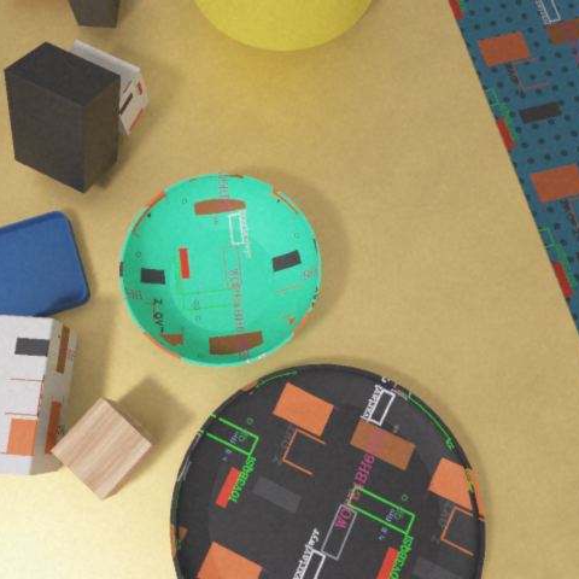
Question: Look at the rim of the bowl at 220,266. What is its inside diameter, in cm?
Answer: 12.5

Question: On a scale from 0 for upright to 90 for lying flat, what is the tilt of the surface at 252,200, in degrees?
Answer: 38

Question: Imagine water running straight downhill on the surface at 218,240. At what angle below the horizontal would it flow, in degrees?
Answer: 0

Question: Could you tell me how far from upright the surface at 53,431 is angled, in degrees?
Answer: 0

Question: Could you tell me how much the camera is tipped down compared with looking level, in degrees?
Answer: 76

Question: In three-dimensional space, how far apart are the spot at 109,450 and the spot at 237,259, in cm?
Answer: 15.1

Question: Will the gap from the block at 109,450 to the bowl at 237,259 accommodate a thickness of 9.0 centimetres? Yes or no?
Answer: No

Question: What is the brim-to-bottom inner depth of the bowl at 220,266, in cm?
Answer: 3.3

